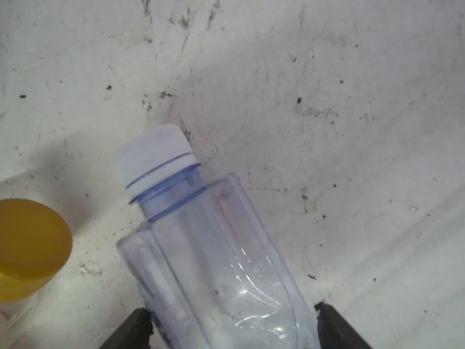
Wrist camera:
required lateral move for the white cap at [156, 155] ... left
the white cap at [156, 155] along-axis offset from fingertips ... 2.6 cm
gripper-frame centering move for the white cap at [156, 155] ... left 2.8 cm, up 5.5 cm
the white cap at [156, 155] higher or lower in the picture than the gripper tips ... higher
